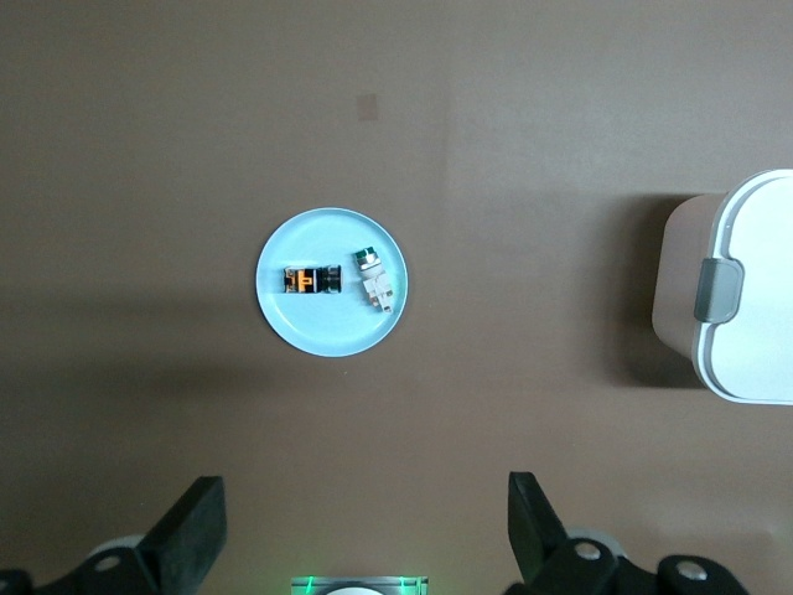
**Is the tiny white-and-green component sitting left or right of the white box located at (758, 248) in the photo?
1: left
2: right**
1

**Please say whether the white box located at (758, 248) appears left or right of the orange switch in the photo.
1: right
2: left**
1

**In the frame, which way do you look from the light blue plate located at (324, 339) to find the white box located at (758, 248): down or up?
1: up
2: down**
1

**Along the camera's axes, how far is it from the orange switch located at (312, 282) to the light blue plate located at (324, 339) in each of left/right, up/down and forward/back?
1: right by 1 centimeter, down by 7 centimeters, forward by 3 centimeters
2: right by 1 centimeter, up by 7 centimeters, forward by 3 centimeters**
1

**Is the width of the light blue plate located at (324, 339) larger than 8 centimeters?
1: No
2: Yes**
2

